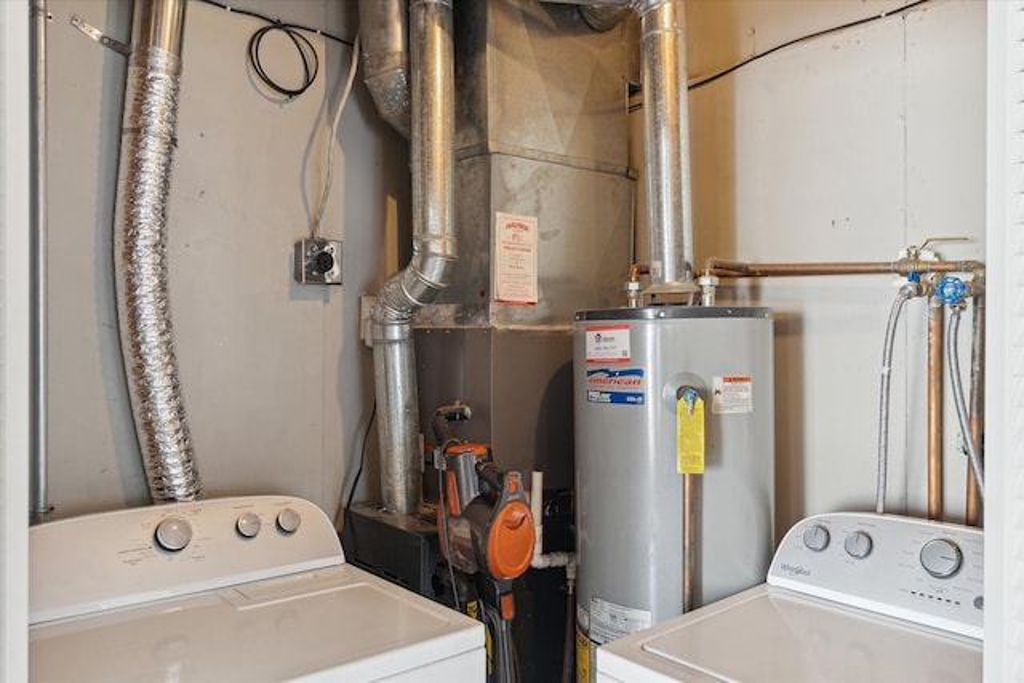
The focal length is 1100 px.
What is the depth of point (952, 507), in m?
2.314
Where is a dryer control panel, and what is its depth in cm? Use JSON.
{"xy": [173, 551], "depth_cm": 229.8}
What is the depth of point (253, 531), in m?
2.402
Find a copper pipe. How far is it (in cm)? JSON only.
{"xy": [836, 267], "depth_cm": 245.0}
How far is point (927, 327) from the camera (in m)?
2.358
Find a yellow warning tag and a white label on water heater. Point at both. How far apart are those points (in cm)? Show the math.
Yellow warning tag: at (690, 434), depth ≈ 223.9 cm
White label on water heater: at (615, 621), depth ≈ 233.3 cm
Gap across the image ≈ 43.1 cm
Depth gap = 233.3 − 223.9 = 9.4 cm
Straight-line distance = √(gap across the image² + depth gap²) = √(43.1² + 9.4²) = 44.1 cm
